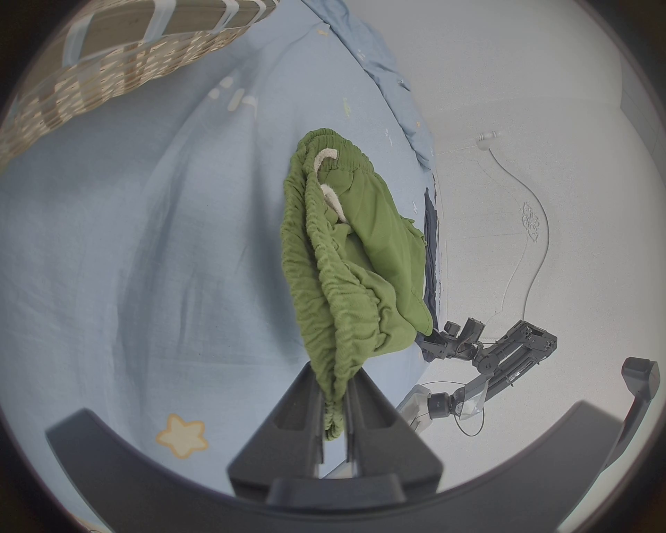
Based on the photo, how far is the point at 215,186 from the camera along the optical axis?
9.9 centimetres

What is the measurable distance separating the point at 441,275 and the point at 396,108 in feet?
2.755

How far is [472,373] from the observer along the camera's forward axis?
2.132 feet

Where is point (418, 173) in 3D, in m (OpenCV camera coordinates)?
(0.365, -0.395, 0.666)

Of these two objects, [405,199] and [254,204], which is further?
[405,199]

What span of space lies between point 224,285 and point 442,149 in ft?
5.062

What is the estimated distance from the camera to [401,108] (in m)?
0.488

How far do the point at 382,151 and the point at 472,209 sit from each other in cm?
88.0

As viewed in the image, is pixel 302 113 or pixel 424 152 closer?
pixel 302 113

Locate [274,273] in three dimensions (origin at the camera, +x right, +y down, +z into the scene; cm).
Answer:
(-4.4, 0.5, 13.5)

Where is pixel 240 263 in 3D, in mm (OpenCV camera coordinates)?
(-62, -3, 114)

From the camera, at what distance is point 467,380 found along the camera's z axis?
2.125ft

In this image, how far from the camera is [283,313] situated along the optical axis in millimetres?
139

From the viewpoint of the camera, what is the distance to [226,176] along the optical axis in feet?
0.343

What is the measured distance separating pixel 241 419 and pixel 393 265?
19.4cm

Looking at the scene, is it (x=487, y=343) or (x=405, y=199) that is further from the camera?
(x=487, y=343)

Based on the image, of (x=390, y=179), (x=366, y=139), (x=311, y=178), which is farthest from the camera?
(x=390, y=179)

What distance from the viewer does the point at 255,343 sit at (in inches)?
4.61

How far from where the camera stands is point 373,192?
0.166m

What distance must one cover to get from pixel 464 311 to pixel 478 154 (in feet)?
3.341

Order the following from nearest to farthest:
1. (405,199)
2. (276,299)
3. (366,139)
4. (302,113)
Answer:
(276,299) → (302,113) → (366,139) → (405,199)

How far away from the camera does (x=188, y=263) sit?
0.087 meters

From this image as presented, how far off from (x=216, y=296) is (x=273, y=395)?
0.299ft
